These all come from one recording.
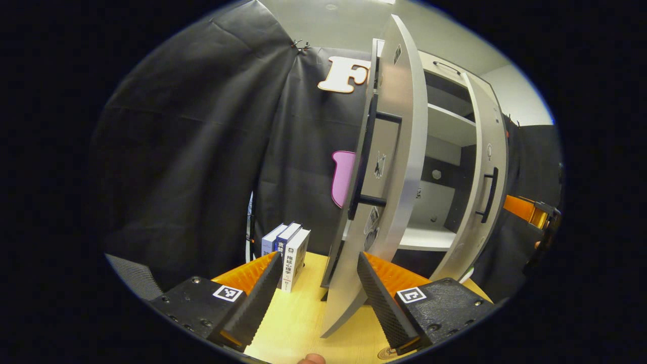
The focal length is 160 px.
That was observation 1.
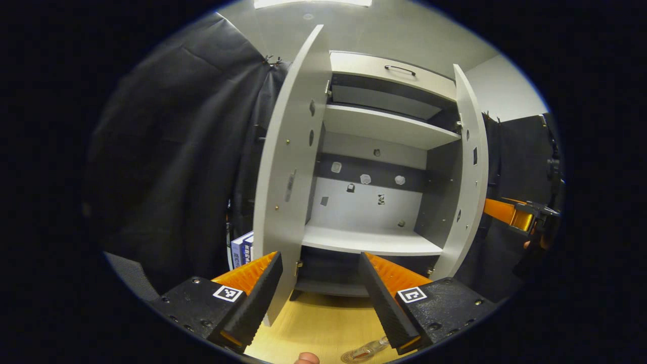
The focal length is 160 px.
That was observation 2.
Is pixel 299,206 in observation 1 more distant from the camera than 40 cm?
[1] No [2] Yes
[2] Yes
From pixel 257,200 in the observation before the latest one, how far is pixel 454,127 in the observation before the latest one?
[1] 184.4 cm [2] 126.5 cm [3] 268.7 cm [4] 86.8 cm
[4] 86.8 cm
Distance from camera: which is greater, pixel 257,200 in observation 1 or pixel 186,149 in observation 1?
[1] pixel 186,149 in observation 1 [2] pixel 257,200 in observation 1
[2] pixel 257,200 in observation 1
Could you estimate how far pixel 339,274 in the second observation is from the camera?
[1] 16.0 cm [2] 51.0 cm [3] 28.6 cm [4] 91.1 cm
[2] 51.0 cm
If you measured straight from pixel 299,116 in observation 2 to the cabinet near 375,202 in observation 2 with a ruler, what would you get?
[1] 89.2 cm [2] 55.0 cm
[2] 55.0 cm
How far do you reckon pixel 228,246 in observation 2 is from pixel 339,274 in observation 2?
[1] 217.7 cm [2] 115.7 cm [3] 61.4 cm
[3] 61.4 cm
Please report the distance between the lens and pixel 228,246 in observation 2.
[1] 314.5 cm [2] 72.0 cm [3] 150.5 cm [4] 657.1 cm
[2] 72.0 cm
